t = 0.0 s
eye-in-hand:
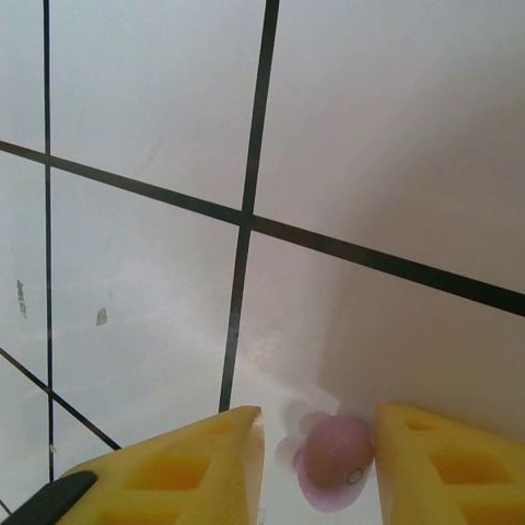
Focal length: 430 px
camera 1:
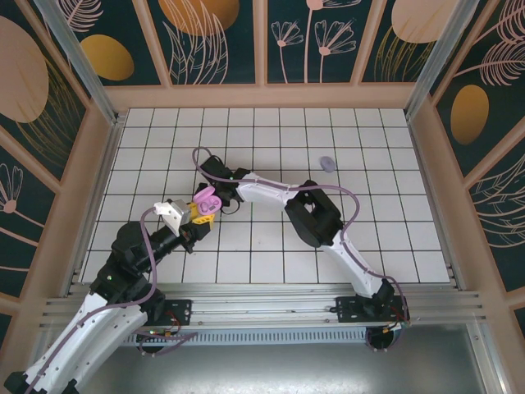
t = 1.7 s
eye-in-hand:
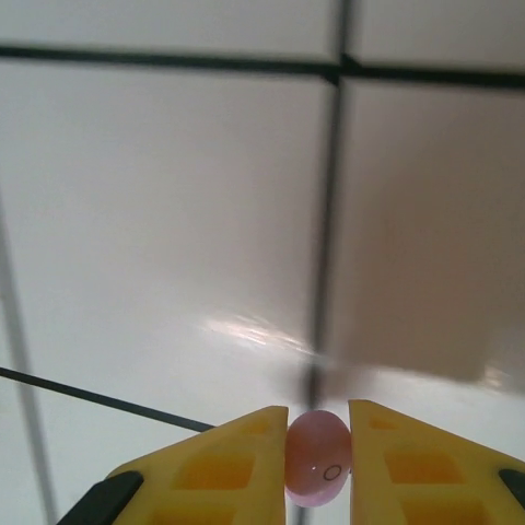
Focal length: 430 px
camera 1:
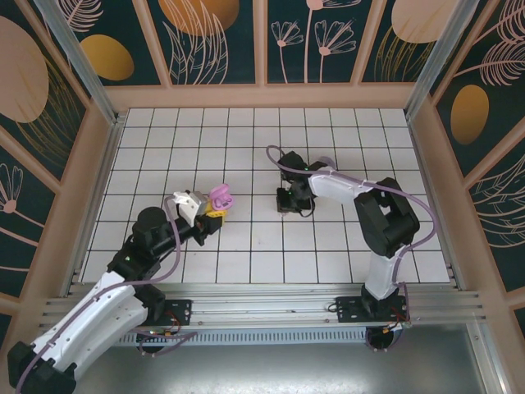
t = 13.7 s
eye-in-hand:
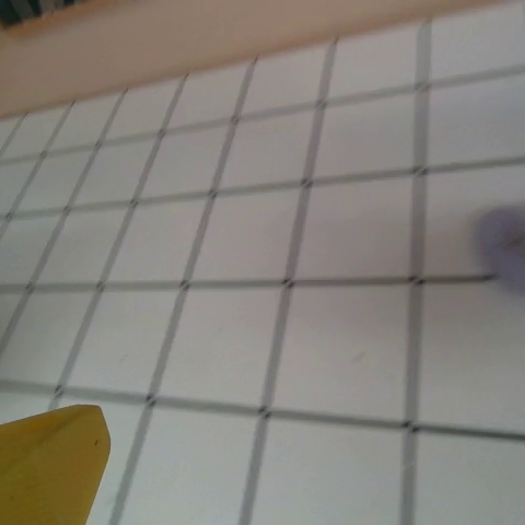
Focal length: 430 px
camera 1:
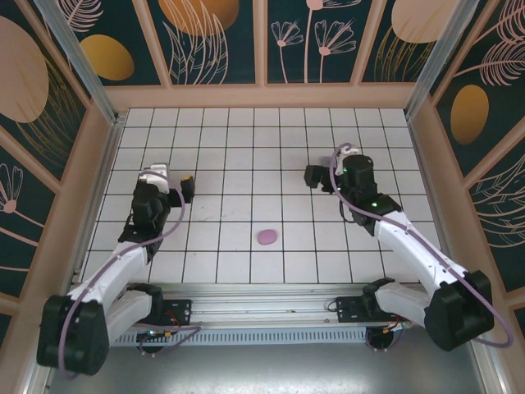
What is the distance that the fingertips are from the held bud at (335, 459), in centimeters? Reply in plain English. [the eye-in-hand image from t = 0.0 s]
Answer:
0.7 cm, roughly.
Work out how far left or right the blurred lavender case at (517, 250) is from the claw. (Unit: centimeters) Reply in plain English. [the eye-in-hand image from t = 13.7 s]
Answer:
It comes to 12.6 cm right.
